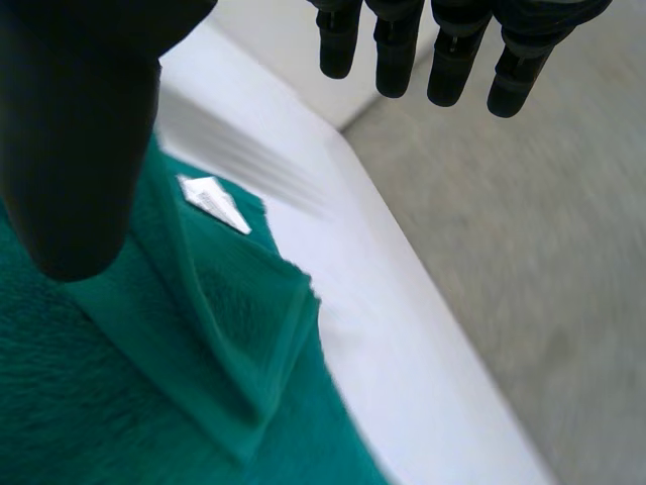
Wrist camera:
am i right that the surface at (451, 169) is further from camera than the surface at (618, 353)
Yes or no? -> yes
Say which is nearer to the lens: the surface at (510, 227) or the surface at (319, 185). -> surface at (319, 185)
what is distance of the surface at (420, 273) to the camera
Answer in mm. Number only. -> 653
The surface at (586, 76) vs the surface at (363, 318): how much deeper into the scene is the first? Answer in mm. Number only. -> 238
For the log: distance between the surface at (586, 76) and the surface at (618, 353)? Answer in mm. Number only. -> 417
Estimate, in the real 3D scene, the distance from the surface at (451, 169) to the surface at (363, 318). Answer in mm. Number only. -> 442
